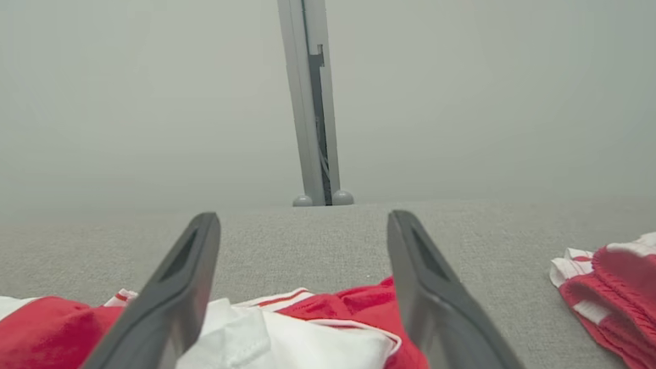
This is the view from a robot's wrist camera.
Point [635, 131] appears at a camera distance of 68.7 centimeters.
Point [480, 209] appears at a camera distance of 43.6 centimeters.
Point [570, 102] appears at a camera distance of 67.7 centimeters.
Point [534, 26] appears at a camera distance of 63.5 centimeters.
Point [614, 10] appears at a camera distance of 61.6 centimeters.
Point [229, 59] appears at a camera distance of 68.3 centimeters.
